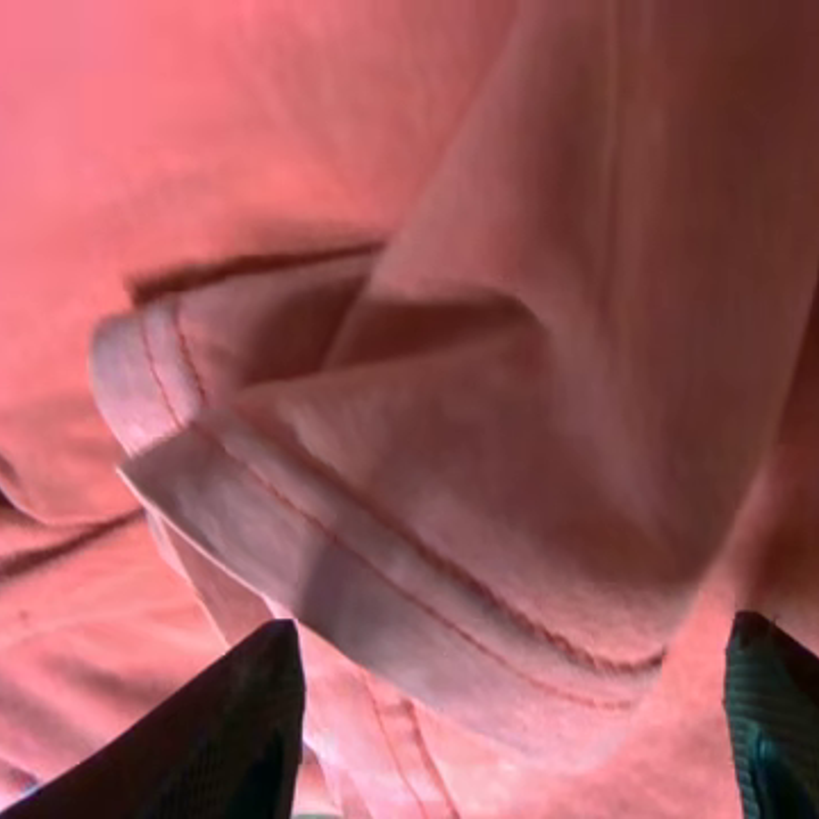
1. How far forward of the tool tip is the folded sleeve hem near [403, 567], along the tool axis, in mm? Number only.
9
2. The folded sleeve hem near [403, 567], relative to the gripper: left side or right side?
left
